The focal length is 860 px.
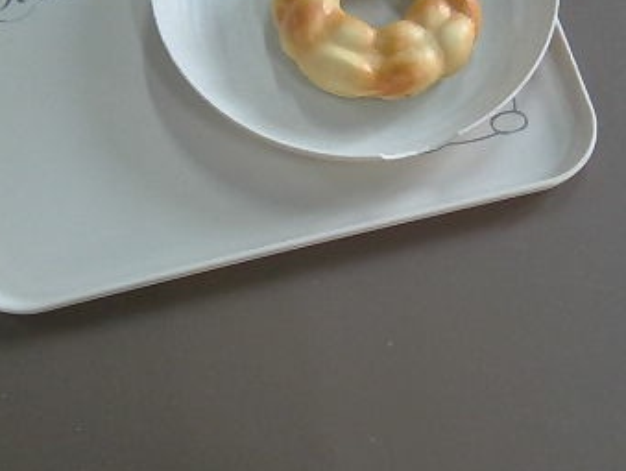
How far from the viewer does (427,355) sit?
382 mm

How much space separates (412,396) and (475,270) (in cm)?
6.7

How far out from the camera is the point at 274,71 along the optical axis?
0.430m

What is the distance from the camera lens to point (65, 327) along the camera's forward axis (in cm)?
39.0

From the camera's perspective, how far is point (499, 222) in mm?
405

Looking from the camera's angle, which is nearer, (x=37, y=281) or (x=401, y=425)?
(x=401, y=425)

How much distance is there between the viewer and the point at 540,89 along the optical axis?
1.405ft

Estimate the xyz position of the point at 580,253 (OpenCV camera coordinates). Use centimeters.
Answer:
(12.6, 0.9, 39.8)

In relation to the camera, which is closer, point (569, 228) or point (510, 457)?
point (510, 457)

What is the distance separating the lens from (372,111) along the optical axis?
41.9 centimetres

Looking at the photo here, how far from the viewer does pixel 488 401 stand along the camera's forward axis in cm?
37.4

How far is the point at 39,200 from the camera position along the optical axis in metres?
0.411

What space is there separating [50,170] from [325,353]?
15.7 centimetres

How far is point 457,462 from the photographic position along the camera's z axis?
14.35 inches

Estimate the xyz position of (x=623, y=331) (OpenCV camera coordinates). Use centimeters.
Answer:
(14.2, 4.4, 38.4)

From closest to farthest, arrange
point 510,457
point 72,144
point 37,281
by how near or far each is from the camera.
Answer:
point 510,457 → point 37,281 → point 72,144

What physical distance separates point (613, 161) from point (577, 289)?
0.230ft

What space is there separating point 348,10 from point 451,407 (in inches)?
8.09

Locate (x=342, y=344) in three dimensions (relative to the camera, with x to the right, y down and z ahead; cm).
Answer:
(1.3, 4.9, 38.5)

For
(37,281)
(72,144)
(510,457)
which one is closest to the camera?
(510,457)

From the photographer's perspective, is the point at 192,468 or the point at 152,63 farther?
the point at 152,63

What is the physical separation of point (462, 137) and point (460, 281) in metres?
0.073

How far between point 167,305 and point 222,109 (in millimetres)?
93
